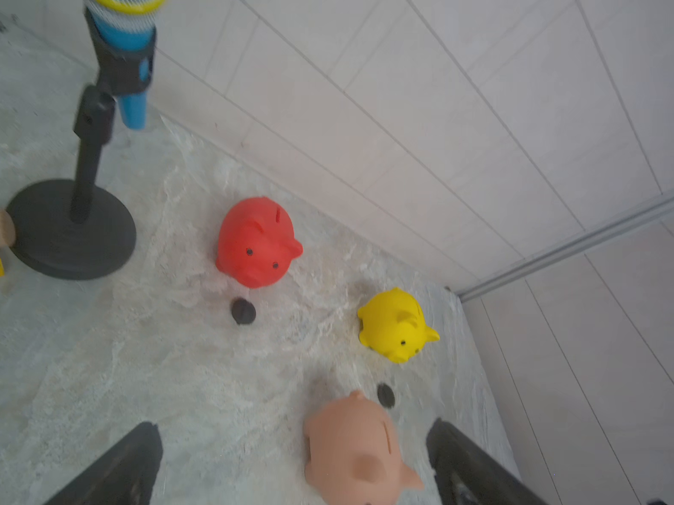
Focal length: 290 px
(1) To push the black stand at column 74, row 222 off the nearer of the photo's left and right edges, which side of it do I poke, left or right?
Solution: right
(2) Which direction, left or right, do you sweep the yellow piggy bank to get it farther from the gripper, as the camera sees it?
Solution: right
